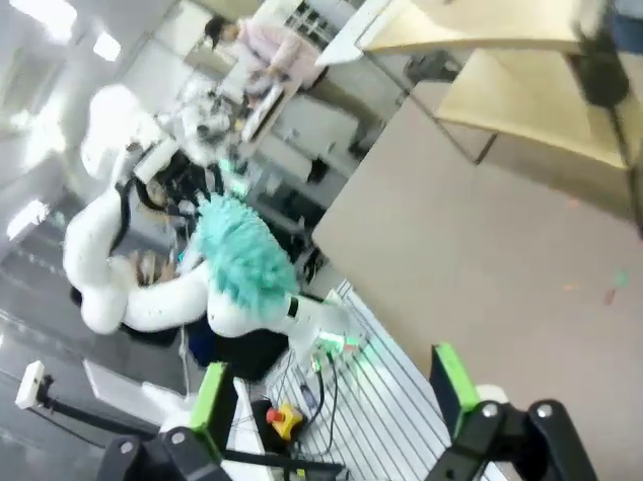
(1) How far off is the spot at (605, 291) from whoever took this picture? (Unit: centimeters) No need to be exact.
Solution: The spot at (605, 291) sits about 40 cm away.
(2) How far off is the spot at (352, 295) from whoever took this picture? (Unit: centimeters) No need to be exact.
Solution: The spot at (352, 295) sits about 105 cm away.
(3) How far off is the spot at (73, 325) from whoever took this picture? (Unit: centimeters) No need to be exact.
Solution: The spot at (73, 325) sits about 310 cm away.
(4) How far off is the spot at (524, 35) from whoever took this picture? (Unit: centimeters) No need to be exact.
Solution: The spot at (524, 35) sits about 26 cm away.
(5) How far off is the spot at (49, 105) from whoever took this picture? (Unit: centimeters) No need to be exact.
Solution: The spot at (49, 105) sits about 265 cm away.
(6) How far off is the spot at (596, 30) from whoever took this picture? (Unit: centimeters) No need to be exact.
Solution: The spot at (596, 30) sits about 19 cm away.
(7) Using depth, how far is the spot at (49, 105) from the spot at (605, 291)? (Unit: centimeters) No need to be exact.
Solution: I get 401 cm.
